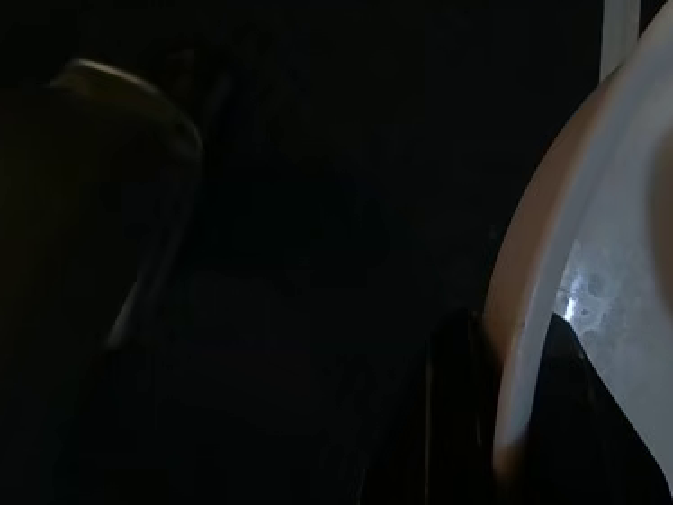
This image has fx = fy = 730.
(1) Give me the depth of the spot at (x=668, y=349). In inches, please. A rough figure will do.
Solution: 5 in
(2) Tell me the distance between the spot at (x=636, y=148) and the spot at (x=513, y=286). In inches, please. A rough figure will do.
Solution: 2 in
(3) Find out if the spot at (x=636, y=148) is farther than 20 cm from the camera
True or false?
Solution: False
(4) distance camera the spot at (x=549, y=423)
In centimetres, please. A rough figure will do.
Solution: 7 cm
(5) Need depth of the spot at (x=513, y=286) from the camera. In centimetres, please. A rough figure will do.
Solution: 8 cm
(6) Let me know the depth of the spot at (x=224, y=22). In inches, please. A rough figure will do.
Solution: 26 in
